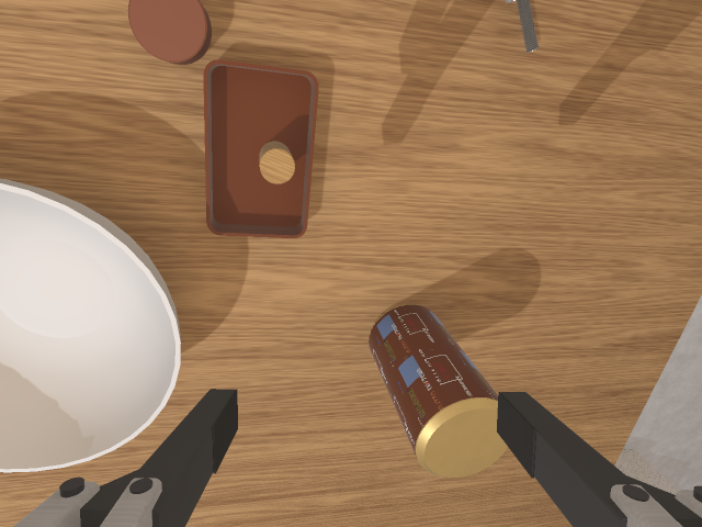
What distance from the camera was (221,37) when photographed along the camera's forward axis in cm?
23.5

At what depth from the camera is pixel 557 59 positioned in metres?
0.287

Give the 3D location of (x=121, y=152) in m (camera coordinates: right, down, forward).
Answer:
(-0.149, -0.072, 0.247)

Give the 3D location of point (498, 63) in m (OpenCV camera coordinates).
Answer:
(0.102, -0.139, 0.278)

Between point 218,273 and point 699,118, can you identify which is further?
point 699,118

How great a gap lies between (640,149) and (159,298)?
389 mm

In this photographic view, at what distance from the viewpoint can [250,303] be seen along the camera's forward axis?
31.1cm

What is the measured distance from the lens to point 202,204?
0.272 meters

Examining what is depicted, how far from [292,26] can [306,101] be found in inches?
1.71

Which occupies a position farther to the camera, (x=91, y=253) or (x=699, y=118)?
(x=699, y=118)

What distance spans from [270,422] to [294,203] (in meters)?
0.211

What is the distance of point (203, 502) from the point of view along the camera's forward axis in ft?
1.273

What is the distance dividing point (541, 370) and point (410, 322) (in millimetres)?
189

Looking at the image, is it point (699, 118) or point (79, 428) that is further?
point (699, 118)

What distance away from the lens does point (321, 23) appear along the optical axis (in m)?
0.244

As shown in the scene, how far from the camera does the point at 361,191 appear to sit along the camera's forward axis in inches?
11.57

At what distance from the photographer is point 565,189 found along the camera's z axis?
0.332 m

